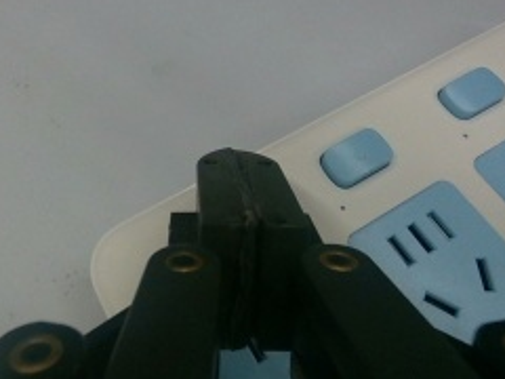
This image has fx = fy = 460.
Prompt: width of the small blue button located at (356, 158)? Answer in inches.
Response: I'd say 0.5 inches.

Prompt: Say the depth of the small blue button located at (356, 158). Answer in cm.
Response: That's 11.7 centimetres.

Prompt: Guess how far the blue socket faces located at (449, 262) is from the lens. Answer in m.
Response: The depth is 0.106 metres.

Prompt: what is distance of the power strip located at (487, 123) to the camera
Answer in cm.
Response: Maybe 12.4 centimetres.

